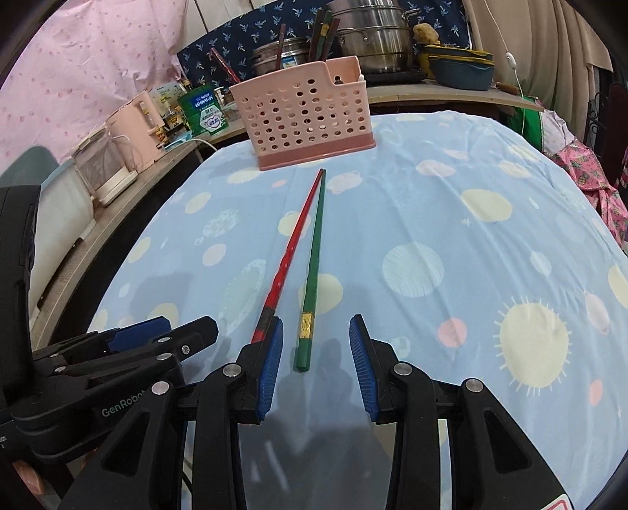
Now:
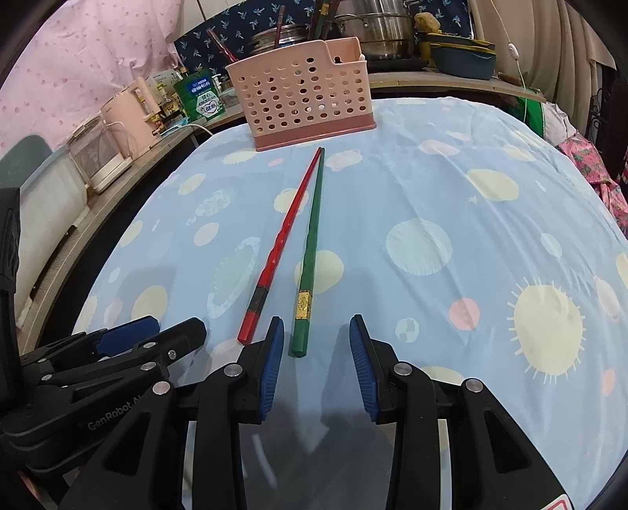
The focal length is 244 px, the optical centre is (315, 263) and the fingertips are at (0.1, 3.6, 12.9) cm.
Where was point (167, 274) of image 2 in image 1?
[177, 292]
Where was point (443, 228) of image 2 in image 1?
[436, 251]
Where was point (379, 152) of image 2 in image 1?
[378, 173]
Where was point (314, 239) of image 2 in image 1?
[316, 262]
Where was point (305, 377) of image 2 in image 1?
[308, 390]
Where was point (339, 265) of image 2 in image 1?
[339, 288]
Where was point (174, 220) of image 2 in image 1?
[182, 239]
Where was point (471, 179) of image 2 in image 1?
[465, 200]
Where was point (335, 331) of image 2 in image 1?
[335, 349]
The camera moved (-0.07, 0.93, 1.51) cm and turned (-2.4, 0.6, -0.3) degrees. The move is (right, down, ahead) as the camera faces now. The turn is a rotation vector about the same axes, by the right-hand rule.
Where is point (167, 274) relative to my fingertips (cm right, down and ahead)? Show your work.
Match in image 1: (177, 292)
Lens distortion: too large to triangulate
Depth ~ 20.1 cm
Right of the camera ~ -14.2 cm
Down from the camera ~ 1.0 cm
From the fingertips = (right, down, depth) - fingertips = (-14.2, 1.0, 20.1) - (0.1, 3.6, 12.9) = (-14.3, -2.6, 7.2) cm
Is that point where the fingertips would close? no
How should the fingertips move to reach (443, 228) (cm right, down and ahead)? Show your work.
Match in image 1: (436, 251)
Lens distortion: too large to triangulate
Depth ~ 15.7 cm
Right of the camera ~ 9.2 cm
Down from the camera ~ -2.5 cm
From the fingertips = (right, down, depth) - fingertips = (9.2, -2.5, 15.7) - (0.1, 3.6, 12.9) = (9.1, -6.1, 2.8) cm
Is that point where the fingertips would close? no
